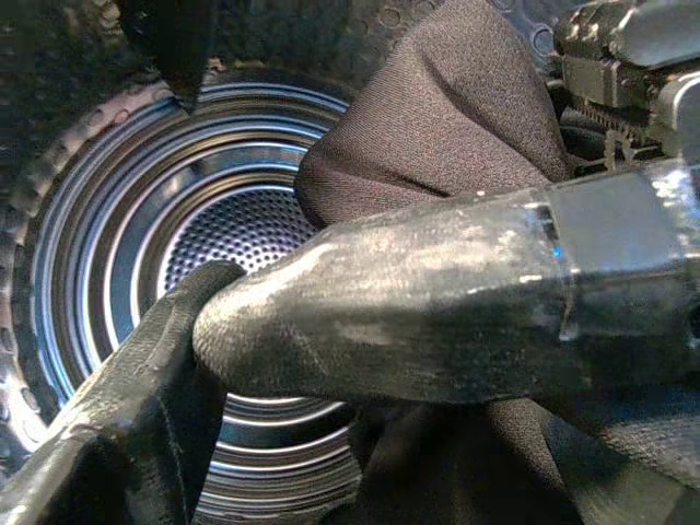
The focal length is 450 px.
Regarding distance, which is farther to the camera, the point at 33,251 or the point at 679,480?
the point at 33,251

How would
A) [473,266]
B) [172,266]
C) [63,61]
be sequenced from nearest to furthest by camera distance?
[473,266] < [63,61] < [172,266]

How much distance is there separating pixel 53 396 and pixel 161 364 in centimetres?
50.6

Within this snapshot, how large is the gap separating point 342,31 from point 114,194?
329 mm

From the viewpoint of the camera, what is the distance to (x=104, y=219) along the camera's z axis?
52.4 cm

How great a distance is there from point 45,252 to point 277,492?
15.39 inches

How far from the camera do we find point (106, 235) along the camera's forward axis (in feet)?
1.727

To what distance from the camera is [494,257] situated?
0.051 m

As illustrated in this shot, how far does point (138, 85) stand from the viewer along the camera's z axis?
51.7 centimetres

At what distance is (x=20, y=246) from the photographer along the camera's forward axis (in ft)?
1.553

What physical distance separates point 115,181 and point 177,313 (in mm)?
538

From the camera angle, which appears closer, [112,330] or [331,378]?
[331,378]

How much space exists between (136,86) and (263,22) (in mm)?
166

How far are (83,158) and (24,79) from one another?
5.10 inches

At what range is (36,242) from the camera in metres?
0.485

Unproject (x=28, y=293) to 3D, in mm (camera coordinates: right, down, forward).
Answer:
(-349, 37, 473)

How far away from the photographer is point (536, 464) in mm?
96

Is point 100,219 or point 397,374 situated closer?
point 397,374

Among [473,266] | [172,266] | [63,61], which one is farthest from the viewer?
[172,266]

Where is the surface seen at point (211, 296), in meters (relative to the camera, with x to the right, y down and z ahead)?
(-0.023, 0.006, 0.073)

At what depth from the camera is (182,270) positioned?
1.859 ft

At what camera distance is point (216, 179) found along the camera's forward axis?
0.589m

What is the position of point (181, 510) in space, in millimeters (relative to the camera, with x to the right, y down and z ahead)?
(-25, 37, 64)
